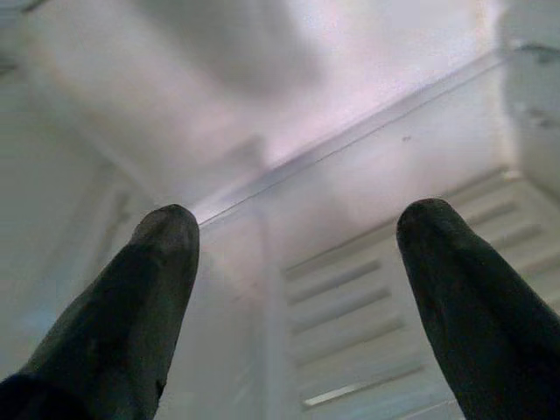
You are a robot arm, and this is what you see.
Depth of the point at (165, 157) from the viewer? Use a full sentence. The distance from the camera to the point at (165, 157) comes out to 31.5 cm.
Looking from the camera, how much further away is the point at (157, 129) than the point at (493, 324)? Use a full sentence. In this image, the point at (157, 129) is behind the point at (493, 324) by roughly 23.8 cm.
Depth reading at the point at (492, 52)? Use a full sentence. The point at (492, 52) has a depth from the camera of 27.0 cm.
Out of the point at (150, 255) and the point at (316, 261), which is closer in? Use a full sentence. In the comparison between the point at (150, 255) and the point at (316, 261), the closer to the camera is the point at (150, 255).
